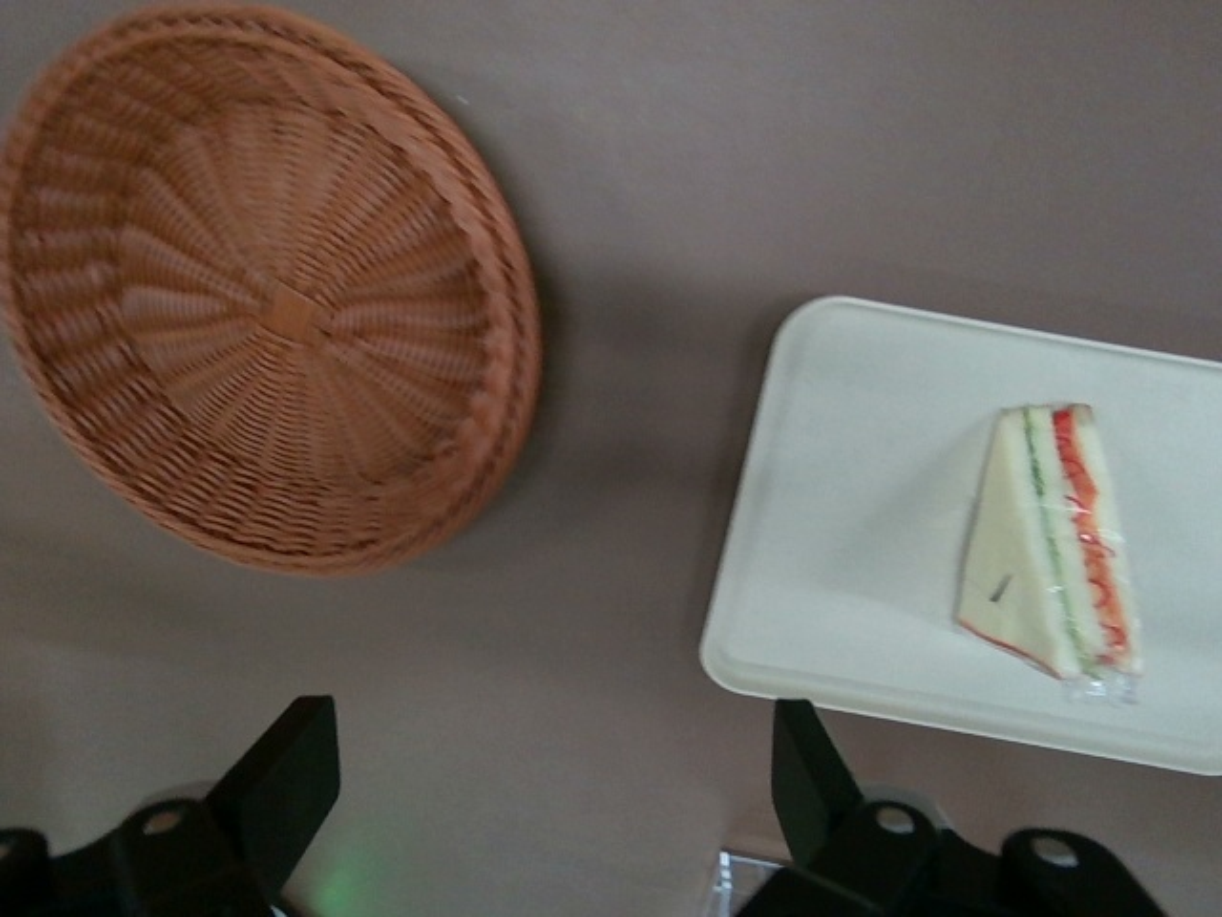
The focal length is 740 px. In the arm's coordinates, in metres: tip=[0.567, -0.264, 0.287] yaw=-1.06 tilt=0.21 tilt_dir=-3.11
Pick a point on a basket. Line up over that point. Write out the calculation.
Basket: at (268, 287)
Going straight down, the gripper lands at: (640, 386)
Offset right in the image: about -0.211 m
Offset up in the image: about 0.059 m
Image right, in the arm's axes = (cos(yaw), sin(yaw)) = (cos(-1.06), sin(-1.06)) = (0.489, -0.872)
Image up, in the arm's axes = (-sin(yaw), cos(yaw)) = (0.872, 0.489)
Move = offset right * image right + offset up * image up = -0.211 * (0.489, -0.872) + 0.059 * (0.872, 0.489) = (-0.052, 0.213) m
New position = tip + move = (0.567, -0.264) + (-0.052, 0.213) = (0.515, -0.051) m
Distance to move = sqrt((-0.052)^2 + 0.213^2) = 0.219 m
Lined up before moving (within 0.02 m)? 0.219 >= 0.02, so no
